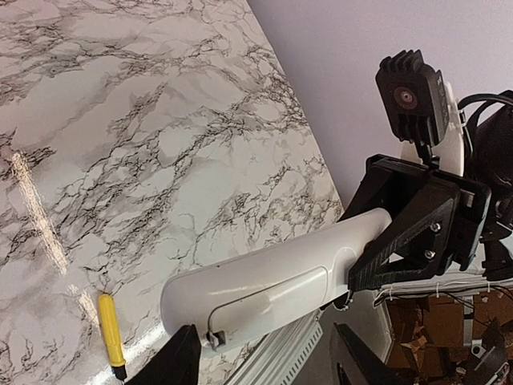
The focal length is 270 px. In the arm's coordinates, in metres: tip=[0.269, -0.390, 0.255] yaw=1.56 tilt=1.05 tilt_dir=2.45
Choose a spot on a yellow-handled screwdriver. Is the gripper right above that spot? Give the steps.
Yellow-handled screwdriver: at (106, 302)
Going straight down, the gripper lands at: (240, 334)
Error right in the image: about 0.000 m
Error up in the image: about -0.007 m (measured parallel to the ground, though from here the point appears above the landing spot)
Image right, in the arm's axes = (cos(yaw), sin(yaw)) = (cos(1.56), sin(1.56)) = (0.011, 1.000)
Image up, in the arm's axes = (-sin(yaw), cos(yaw)) = (-1.000, 0.011)
Move = error right * image right + error up * image up = 0.000 * (0.011, 1.000) + (-0.007) * (-1.000, 0.011) = (0.007, 0.000) m
Goal = tip + move = (0.269, -0.390) + (0.007, 0.000) = (0.276, -0.390) m
Distance to move = sqrt(0.007^2 + 0.000^2) = 0.007 m
Lined up (within 0.02 m)? 0.007 < 0.02, so yes
